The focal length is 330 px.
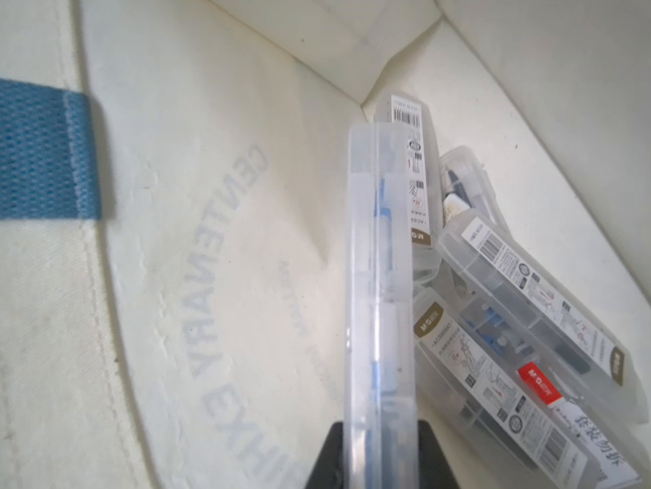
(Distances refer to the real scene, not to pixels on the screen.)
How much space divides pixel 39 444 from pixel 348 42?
234mm

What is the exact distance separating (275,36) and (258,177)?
89mm

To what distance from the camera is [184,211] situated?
138 mm

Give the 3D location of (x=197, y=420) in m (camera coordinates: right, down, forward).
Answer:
(-0.043, 0.056, 0.120)

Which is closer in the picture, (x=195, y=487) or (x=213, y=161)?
(x=195, y=487)

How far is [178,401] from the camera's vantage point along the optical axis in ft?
0.392

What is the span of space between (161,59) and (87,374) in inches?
4.47

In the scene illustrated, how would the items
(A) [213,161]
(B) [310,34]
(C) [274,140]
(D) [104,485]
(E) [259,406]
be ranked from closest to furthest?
(D) [104,485]
(E) [259,406]
(A) [213,161]
(C) [274,140]
(B) [310,34]

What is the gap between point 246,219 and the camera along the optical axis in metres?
0.156

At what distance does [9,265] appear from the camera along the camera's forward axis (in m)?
0.113

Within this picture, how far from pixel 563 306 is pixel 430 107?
169 mm

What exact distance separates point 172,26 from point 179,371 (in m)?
0.133

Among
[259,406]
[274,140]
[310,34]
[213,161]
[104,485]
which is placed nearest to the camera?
[104,485]

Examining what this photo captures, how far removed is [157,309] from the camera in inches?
4.93

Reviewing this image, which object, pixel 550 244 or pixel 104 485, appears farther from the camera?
pixel 550 244

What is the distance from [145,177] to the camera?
0.134 meters

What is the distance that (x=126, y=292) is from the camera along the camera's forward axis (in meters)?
0.122

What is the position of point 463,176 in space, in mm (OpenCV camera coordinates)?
(106, -48, 238)

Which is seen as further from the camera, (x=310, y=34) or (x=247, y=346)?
(x=310, y=34)

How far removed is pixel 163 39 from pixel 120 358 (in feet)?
0.388

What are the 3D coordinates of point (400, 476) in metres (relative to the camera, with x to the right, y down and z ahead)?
(0.017, 0.048, 0.072)

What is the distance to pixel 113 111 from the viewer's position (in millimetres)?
134

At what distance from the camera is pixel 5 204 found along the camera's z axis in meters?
0.113
